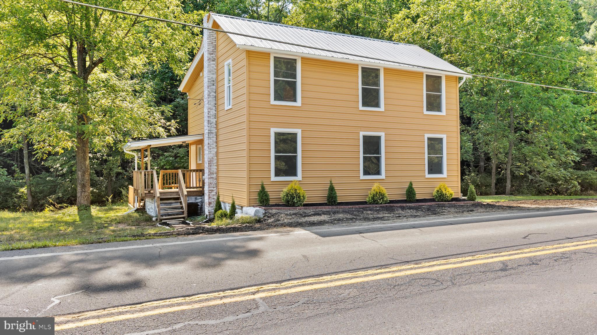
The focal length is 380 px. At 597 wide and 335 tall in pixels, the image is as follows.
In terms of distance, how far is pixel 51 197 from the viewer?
23578 mm

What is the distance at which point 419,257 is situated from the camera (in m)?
6.22

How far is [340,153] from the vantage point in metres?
14.7

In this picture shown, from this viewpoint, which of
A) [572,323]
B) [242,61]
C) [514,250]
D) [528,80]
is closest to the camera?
[572,323]

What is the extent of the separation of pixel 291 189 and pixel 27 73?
12.2 m

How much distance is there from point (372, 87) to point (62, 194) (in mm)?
20205

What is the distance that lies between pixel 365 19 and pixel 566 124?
51.0ft

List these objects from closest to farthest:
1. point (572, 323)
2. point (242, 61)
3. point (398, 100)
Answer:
1. point (572, 323)
2. point (242, 61)
3. point (398, 100)

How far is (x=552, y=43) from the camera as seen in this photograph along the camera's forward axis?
70.8 ft

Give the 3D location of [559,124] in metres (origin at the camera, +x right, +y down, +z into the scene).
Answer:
(14.51, -2.39, 21.08)

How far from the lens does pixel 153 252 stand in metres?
6.57

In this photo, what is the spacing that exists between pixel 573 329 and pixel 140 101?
63.9ft

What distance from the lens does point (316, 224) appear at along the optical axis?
10.0m

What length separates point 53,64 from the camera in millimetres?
18547

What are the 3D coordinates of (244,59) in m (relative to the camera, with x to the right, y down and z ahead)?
(-1.87, -3.76, 13.18)

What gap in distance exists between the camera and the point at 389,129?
1569 cm

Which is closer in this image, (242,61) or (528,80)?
(242,61)

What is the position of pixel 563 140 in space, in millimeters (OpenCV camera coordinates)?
(16194, -1640, 23219)

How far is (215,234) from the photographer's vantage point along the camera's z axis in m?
8.40

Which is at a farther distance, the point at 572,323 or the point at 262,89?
the point at 262,89

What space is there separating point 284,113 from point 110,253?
8.48m

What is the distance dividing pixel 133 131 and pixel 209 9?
1461 centimetres

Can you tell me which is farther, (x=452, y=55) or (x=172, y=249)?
(x=452, y=55)
